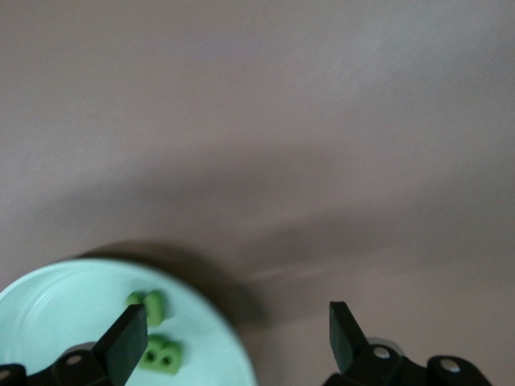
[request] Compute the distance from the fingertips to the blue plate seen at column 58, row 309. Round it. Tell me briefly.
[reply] About 15 cm from the blue plate.
